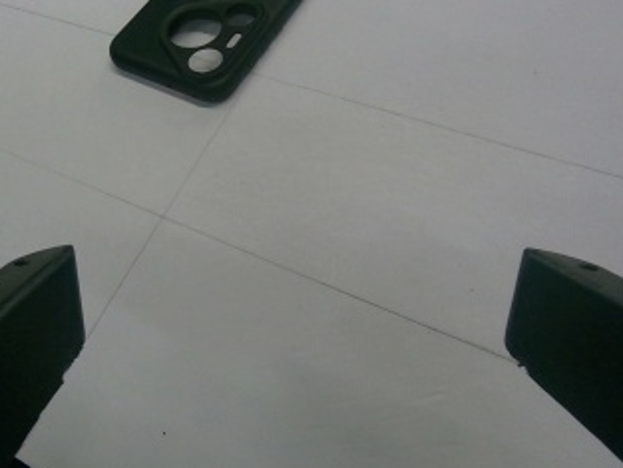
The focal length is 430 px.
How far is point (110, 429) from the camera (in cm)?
16.1
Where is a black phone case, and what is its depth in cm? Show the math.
Position in the image: (146, 54)
Endpoints: (110, 50), (263, 50)
Size in pixels = 263 − 110 = 153 px
Physical size ≈ 8.3 cm
Depth = focal length × physical size ÷ size in pixels = 430 × 8.3 ÷ 153 = 23.3 cm
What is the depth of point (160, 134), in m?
0.22
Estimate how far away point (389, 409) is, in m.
0.15
